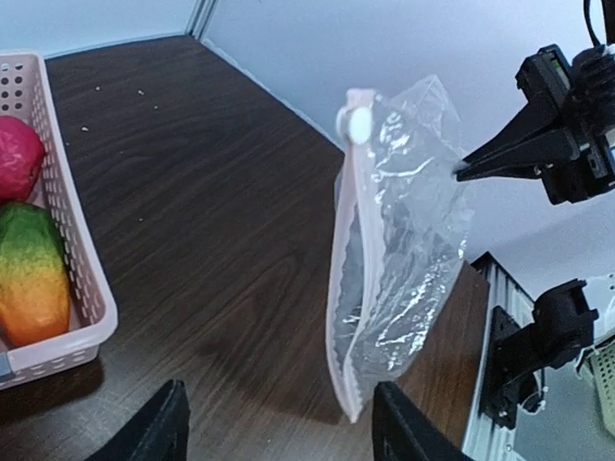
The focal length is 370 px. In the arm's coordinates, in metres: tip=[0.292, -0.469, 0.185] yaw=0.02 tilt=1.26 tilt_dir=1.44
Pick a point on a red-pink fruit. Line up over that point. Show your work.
Red-pink fruit: pixel (0, 157)
Where the gripper would land: (172, 457)
Gap right in the image ≈ -0.180 m
Gap up in the image ≈ 0.152 m
Image right, in the arm's axes = (cos(yaw), sin(yaw)) = (cos(0.02), sin(0.02)) = (1.000, 0.020)
Image up, in the arm's axes = (-sin(yaw), cos(yaw)) = (-0.020, 1.000)
Move = gap right * image right + gap up * image up = -0.180 * (1.000, 0.020) + 0.152 * (-0.020, 1.000) = (-0.183, 0.148) m
Target = tip + move = (0.292, -0.469) + (-0.183, 0.148) = (0.109, -0.321) m
Distance to move = sqrt((-0.183)^2 + 0.148^2) = 0.235 m
Already lined up (within 0.02 m)? 0.235 >= 0.02, so no
